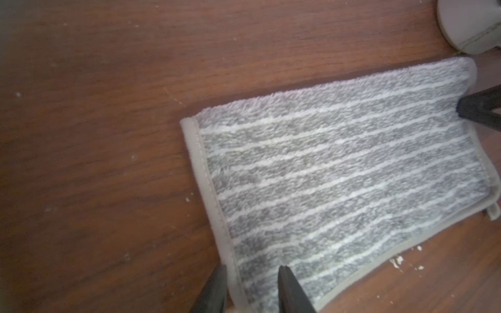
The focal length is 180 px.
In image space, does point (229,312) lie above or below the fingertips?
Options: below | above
below
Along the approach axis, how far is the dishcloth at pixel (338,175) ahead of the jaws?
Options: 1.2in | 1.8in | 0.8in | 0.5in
1.8in
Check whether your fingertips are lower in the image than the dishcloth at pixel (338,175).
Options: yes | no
yes
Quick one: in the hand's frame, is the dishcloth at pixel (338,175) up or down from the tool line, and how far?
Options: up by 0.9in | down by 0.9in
up by 0.9in
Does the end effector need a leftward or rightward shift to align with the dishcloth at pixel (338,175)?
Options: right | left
right
